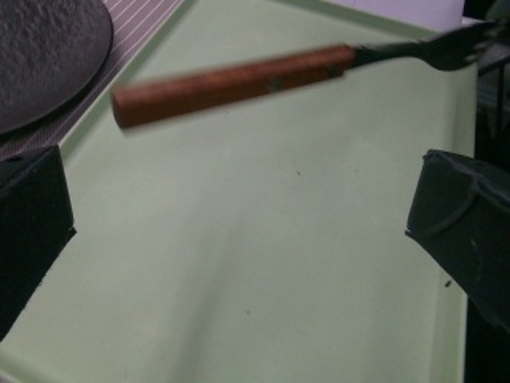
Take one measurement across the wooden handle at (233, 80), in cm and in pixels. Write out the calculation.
True size ≈ 1.1 cm
Opposite edges: (231, 67), (237, 98)
Apparent size = √((237 - 231)² + (98 - 67)²) = 32 px
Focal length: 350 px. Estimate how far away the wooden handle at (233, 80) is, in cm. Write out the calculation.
Distance = focal length · true size / apparent size = 350 · 1.1 / 32 = 12.0 cm
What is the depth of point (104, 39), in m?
0.279
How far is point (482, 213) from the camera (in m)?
0.067
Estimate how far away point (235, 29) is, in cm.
32.0
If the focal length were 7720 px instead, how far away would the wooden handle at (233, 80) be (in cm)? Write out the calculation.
Distance = focal length · true size / apparent size = 7720 · 1.1 / 32 = 265.4 cm
